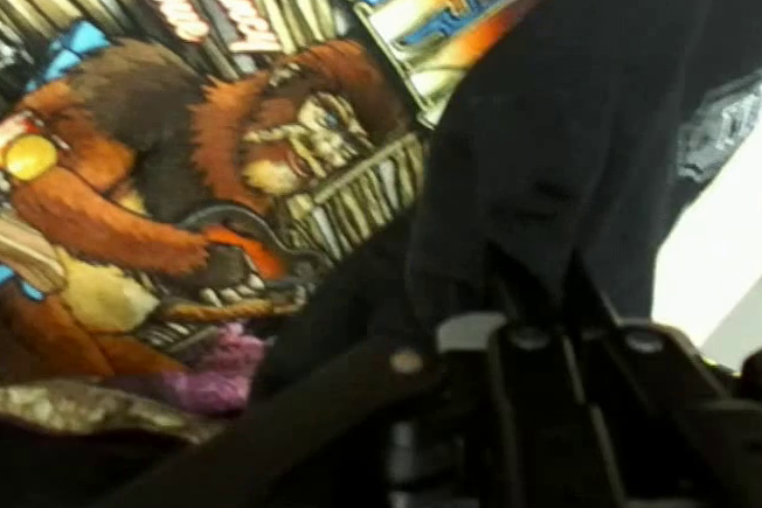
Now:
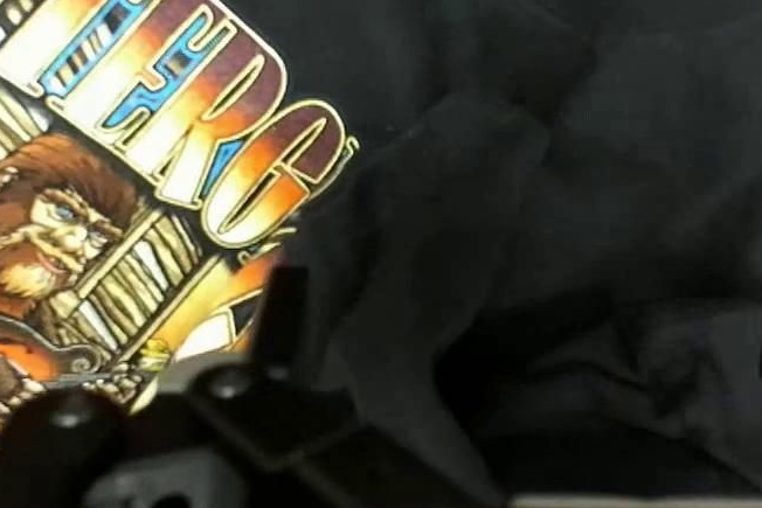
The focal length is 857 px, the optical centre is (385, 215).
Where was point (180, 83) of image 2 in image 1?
[480, 14]
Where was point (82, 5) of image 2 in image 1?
out of view
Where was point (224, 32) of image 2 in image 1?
out of view
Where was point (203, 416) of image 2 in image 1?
on the gripper
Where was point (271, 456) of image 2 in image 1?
on the gripper
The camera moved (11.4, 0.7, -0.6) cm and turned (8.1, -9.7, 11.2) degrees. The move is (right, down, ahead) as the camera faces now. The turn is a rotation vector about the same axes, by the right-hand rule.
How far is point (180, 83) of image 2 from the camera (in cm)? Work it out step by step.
In image 1: (480, 14)
Lens distortion: small
Corrected for the turn = (480, 14) rotated by (-8.1, 9.7, -11.2) degrees = (596, 105)
Parallax in x = 596 - 180 = 416 px
Pixels from centre = 596 - 385 = 211 px
Depth = (focal length × move right - pixels from centre × move ahead) / parallax = (857 × 11.4 - 211 × (-0.6)) / 416 = (9769.8 - (-126.6)) / 416 = 9896.4 / 416 = 23.8 cm
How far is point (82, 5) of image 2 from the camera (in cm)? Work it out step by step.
In image 1: out of view, so can't triangulate
Depth by eye ≈ 22.6 cm
